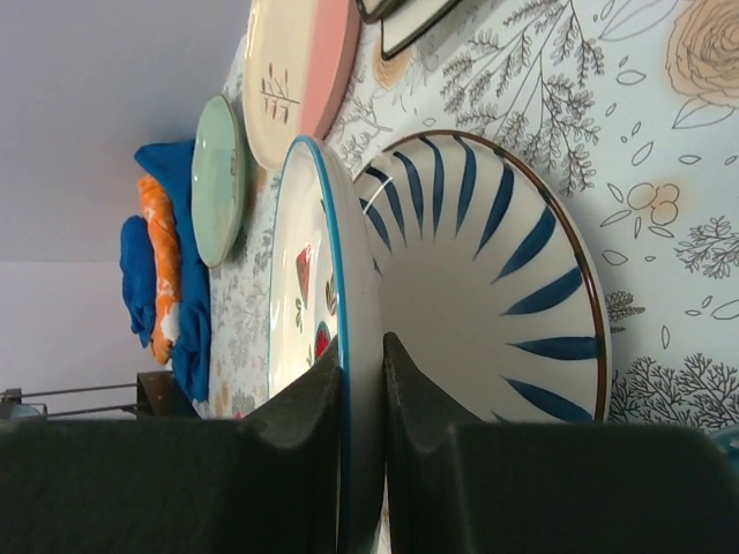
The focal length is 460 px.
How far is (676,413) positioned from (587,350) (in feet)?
0.11

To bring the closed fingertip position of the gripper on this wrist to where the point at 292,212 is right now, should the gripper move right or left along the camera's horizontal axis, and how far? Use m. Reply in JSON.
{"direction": "left", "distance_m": 0.041}

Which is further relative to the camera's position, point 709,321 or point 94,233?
point 94,233

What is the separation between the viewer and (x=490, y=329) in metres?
0.20

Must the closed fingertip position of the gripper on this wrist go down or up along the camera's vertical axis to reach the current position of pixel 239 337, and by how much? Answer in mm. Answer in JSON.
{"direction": "down", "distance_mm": 44}

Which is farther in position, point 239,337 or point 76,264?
point 76,264

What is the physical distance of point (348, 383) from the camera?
0.347 ft

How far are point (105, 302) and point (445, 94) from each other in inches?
37.75

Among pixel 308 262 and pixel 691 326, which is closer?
pixel 691 326

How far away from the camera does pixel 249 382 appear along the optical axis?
0.49 m

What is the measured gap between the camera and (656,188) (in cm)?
14.9

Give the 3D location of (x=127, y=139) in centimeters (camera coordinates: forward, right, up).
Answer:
(65.2, -35.1, 20.8)

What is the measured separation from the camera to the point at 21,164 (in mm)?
662

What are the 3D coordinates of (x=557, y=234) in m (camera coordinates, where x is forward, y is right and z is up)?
(0.168, 0.070, 0.018)

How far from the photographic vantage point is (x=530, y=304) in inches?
7.09

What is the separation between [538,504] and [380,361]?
0.271ft

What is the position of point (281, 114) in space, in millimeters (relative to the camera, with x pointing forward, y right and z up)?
(390, -77, 144)

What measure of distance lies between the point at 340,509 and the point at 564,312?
11.0 cm

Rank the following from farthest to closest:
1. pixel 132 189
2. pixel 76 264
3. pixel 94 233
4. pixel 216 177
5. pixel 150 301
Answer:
1. pixel 76 264
2. pixel 94 233
3. pixel 132 189
4. pixel 150 301
5. pixel 216 177

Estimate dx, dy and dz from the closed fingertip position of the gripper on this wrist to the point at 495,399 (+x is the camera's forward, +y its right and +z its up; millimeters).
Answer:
(42, 55, -31)

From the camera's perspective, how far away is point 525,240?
181 millimetres

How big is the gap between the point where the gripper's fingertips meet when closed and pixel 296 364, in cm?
12.6

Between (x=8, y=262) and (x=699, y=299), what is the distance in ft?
3.70

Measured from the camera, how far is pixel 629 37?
0.509 ft

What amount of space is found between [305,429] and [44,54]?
0.63m

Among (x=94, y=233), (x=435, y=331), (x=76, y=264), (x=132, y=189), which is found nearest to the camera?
(x=435, y=331)

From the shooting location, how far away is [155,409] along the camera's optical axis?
63.6 centimetres
